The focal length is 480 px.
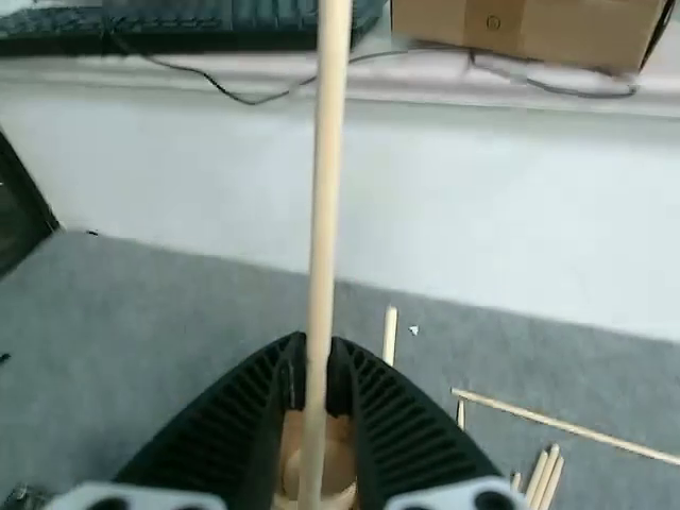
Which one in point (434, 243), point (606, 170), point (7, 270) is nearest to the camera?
point (606, 170)

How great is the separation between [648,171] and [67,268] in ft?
2.166

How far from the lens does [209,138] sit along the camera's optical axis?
495 millimetres

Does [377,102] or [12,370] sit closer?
[377,102]

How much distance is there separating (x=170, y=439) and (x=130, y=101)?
0.497 metres

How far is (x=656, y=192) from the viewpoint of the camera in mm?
372

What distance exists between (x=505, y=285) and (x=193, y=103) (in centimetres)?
36.0

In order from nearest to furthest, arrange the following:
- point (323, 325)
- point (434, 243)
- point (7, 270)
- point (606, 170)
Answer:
point (323, 325)
point (606, 170)
point (434, 243)
point (7, 270)

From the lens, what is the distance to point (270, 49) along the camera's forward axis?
38.9cm

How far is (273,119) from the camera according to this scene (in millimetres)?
451

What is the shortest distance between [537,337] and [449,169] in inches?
7.82

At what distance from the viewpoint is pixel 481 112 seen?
14.83 inches

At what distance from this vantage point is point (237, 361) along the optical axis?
19.61 inches

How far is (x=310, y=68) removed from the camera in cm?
37.3

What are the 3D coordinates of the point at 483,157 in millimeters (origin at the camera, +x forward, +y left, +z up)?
(402, -109, 82)

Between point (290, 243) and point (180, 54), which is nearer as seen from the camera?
point (180, 54)

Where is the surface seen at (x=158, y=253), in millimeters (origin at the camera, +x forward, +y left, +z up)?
(640, 260, 3)

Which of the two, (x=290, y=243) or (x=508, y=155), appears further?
(x=290, y=243)

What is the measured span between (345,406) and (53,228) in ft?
2.369

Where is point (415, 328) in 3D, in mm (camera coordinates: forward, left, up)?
(507, -66, -78)

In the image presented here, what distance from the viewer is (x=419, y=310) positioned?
52.5 cm

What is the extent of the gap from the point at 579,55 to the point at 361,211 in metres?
0.243

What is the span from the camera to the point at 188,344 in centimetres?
52.0
